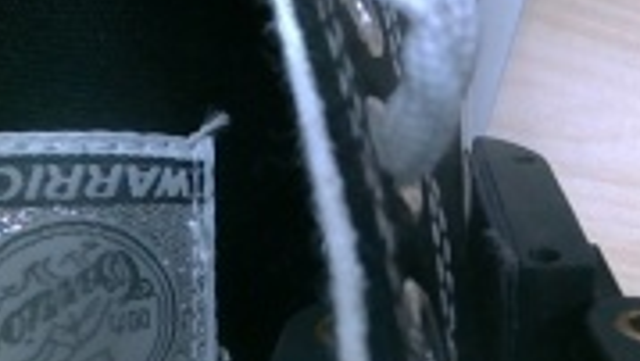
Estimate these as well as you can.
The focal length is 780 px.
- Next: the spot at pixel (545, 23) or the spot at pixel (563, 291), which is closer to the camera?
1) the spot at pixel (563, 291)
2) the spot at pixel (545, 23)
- 1
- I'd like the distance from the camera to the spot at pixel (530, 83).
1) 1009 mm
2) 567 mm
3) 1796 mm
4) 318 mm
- 4
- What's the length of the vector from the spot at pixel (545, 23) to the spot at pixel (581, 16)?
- 15 mm
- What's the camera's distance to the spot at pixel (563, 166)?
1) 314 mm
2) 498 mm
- 1
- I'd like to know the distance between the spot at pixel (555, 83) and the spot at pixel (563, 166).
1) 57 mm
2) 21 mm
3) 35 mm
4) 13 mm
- 3
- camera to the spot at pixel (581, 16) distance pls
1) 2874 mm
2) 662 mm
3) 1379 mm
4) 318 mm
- 4
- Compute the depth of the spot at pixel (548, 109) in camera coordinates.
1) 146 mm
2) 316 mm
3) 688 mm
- 2
